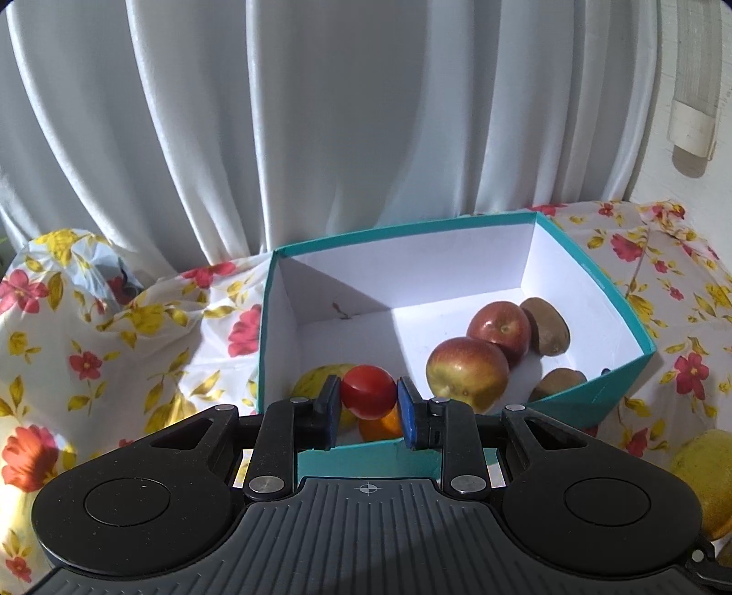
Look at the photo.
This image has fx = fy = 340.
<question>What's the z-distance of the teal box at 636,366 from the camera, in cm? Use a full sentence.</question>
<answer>The distance between the lens and the teal box at 636,366 is 19.0 centimetres.</answer>
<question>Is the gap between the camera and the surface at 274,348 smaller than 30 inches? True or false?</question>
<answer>True</answer>
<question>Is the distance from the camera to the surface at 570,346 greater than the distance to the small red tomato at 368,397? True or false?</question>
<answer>True</answer>
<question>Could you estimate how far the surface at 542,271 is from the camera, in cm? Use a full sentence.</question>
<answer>The surface at 542,271 lies at roughly 34.9 centimetres from the camera.</answer>
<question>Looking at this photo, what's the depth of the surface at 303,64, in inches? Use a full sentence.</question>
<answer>The surface at 303,64 sits 12.8 inches from the camera.</answer>
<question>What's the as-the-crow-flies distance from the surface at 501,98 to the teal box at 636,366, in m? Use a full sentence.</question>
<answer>The real-world distance between the surface at 501,98 and the teal box at 636,366 is approximately 0.412 metres.</answer>
